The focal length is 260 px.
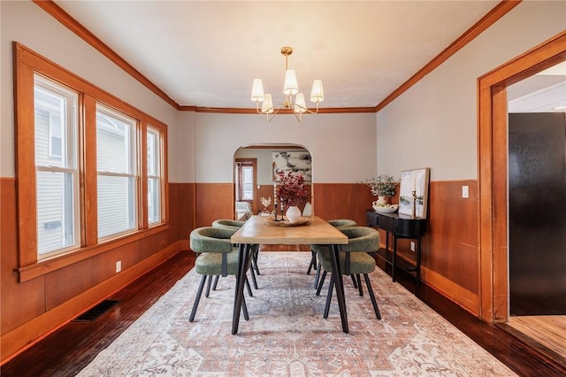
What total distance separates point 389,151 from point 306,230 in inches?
115

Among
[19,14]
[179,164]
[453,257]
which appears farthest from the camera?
[179,164]

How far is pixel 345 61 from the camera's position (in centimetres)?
314

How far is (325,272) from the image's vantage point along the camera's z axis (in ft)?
8.73

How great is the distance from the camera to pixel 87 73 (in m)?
2.62

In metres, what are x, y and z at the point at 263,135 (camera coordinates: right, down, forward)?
(-0.39, -1.03, 5.15)

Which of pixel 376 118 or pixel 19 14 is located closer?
pixel 19 14

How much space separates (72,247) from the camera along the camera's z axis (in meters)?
2.50

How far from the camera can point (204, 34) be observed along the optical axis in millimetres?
2574

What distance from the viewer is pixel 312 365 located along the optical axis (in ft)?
5.83

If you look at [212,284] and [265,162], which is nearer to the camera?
[212,284]

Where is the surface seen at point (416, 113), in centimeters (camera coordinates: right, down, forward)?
(182, -102, 358)

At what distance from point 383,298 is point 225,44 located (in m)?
3.14

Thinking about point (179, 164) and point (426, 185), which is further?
point (179, 164)

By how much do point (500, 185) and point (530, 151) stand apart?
2.41 ft

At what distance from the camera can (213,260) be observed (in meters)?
2.37

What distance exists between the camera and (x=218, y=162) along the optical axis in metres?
5.12

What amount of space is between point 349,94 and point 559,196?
287cm

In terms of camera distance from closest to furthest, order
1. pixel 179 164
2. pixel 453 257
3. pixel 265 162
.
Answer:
pixel 453 257 → pixel 179 164 → pixel 265 162

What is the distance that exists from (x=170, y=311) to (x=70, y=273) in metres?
0.96

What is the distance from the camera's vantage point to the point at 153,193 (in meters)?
4.25

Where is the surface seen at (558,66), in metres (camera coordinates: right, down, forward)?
(2.76, -1.22, 2.64)

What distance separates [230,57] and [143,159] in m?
1.88
